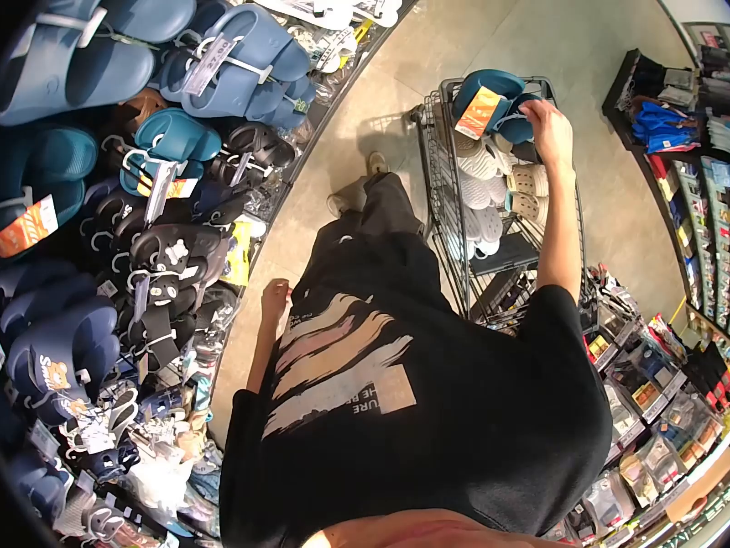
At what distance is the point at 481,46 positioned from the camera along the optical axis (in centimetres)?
108.4

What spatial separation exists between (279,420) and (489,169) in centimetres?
84.4

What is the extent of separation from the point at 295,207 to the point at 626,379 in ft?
5.690

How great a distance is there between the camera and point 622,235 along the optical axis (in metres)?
1.500

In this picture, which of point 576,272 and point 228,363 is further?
point 228,363

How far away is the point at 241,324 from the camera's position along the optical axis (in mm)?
1652

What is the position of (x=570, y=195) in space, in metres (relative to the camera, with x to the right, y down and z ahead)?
(0.332, -0.127, 0.354)

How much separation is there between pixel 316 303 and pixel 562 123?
0.497 m

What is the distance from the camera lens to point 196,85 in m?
0.282

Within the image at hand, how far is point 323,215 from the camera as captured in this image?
1451mm

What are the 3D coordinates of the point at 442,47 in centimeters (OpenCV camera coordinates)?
(38.1, -118.7, 107.2)

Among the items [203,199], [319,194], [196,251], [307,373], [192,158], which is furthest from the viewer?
[319,194]

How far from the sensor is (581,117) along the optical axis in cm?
116.8

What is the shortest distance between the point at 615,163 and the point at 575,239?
75.32 inches

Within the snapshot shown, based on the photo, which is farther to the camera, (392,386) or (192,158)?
(192,158)

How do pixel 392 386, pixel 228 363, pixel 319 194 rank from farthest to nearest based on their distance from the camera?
pixel 228 363, pixel 319 194, pixel 392 386

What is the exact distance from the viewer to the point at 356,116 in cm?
125.8

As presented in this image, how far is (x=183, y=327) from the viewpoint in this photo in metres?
0.731

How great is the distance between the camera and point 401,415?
0.224 meters

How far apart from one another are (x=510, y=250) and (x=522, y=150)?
35.9cm

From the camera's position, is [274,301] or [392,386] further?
[274,301]

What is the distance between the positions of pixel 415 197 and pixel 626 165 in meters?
1.746

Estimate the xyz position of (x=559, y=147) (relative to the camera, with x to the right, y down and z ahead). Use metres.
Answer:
(0.314, -0.207, 0.341)
